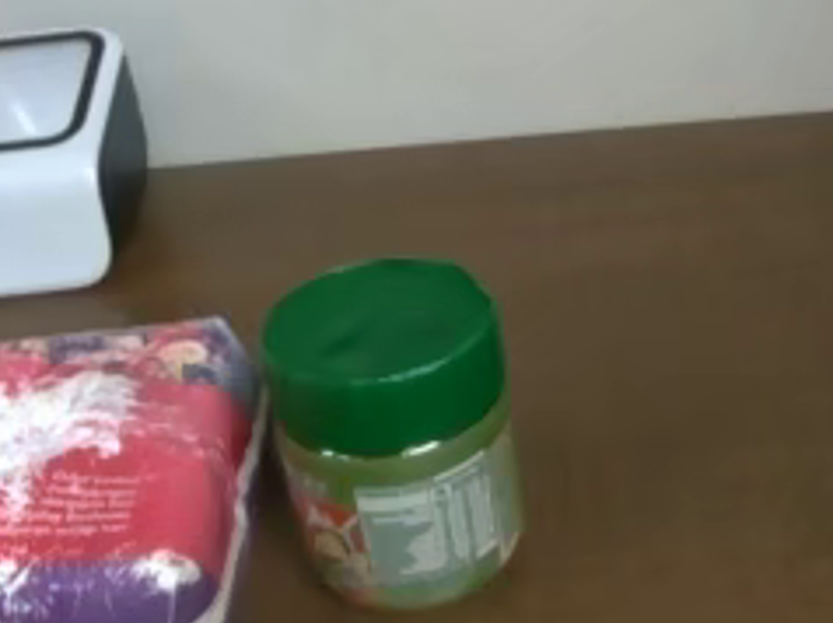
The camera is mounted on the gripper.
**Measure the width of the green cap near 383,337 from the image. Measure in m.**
0.064 meters

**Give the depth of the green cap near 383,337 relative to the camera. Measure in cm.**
30.7 centimeters

